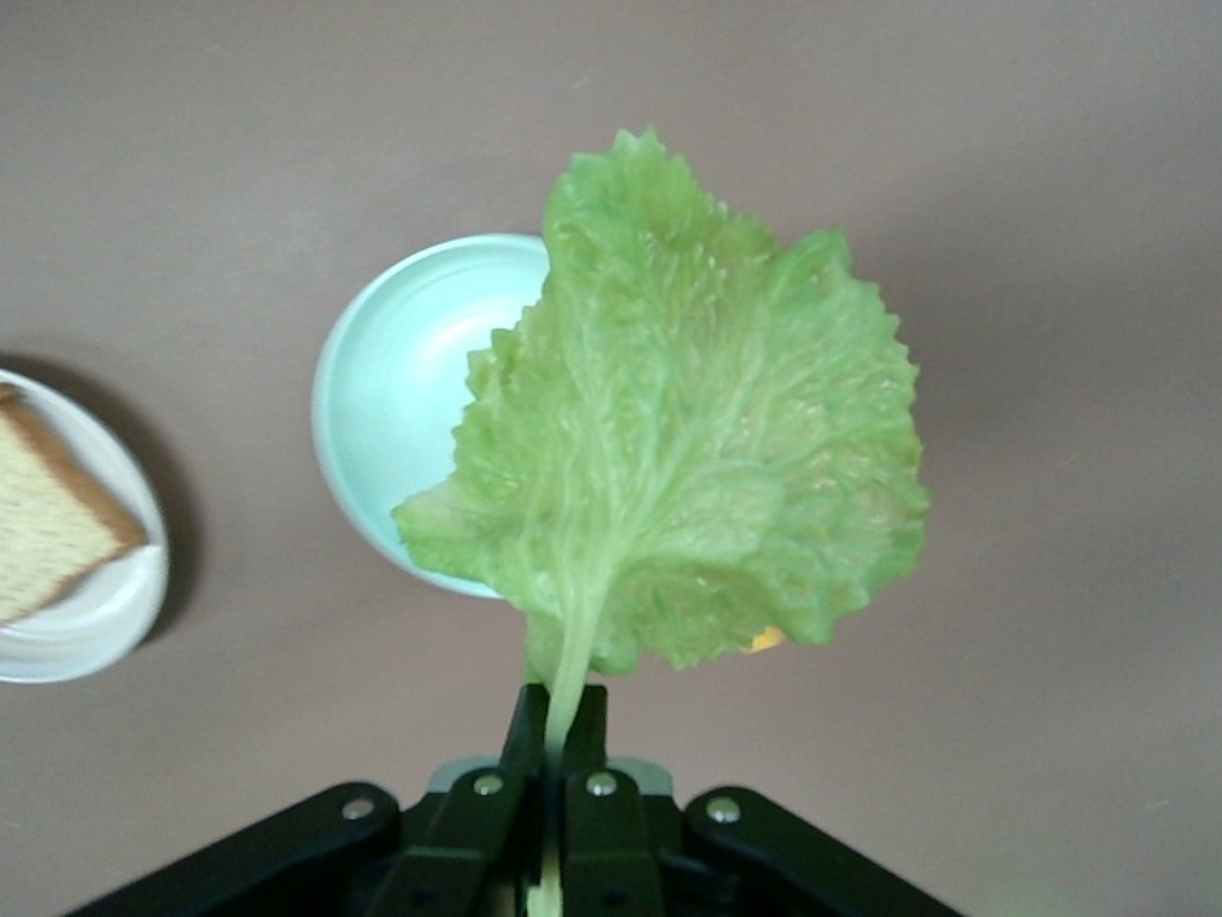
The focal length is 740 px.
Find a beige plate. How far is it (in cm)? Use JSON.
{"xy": [96, 595], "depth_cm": 44.6}
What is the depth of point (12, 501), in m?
0.42
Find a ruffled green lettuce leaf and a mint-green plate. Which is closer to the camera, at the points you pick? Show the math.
Ruffled green lettuce leaf: at (688, 459), depth ≈ 15.2 cm
Mint-green plate: at (390, 419), depth ≈ 41.0 cm
Comparison: 15.2 < 41.0
Answer: ruffled green lettuce leaf
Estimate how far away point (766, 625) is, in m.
0.16
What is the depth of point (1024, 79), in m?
0.36
